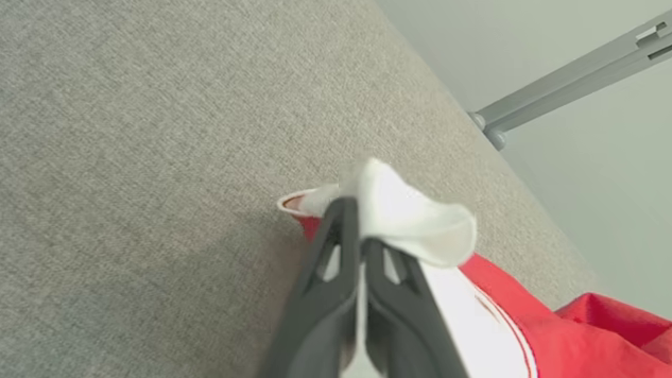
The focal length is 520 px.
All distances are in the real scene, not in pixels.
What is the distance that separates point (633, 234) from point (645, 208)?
6.2cm

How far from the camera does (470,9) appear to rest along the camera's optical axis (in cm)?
65.2

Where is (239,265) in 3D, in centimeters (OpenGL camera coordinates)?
(-3.7, -3.0, -19.9)

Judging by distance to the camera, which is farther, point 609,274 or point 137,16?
point 609,274

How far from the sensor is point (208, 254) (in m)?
0.191

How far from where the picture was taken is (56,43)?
18.0 centimetres

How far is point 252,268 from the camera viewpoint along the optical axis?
0.203 metres

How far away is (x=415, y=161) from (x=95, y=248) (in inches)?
7.81

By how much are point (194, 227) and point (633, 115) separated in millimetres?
702

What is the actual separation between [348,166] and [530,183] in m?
0.649

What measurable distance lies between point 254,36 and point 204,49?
34 mm

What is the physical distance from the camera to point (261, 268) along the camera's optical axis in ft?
0.675

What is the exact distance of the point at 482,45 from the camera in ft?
2.243

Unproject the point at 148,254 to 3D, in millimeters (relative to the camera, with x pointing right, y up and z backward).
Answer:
(-64, -22, -176)

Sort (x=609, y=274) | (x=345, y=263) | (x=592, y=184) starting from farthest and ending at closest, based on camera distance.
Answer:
(x=609, y=274), (x=592, y=184), (x=345, y=263)

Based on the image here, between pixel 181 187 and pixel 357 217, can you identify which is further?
pixel 181 187

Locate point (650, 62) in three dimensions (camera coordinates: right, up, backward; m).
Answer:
(0.398, 0.161, -0.648)

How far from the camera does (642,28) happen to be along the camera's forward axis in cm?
61.6

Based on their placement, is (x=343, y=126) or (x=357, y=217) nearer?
(x=357, y=217)

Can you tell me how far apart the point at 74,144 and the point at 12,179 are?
0.077ft

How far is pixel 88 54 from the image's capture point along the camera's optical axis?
187mm

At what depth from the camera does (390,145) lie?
30.0 cm

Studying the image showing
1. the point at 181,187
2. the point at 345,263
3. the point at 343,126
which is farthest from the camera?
the point at 343,126
